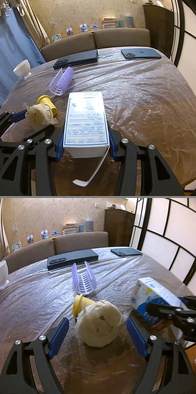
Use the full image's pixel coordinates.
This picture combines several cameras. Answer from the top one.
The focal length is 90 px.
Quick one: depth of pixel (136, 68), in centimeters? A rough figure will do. ~22 centimeters.
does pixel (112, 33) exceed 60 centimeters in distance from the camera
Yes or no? Yes.
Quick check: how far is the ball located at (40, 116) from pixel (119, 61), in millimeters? ~243 millimeters.
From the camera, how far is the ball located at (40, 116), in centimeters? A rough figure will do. ~13 centimeters.
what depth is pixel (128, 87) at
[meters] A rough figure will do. ~0.19 meters.
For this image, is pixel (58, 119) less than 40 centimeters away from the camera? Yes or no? Yes.
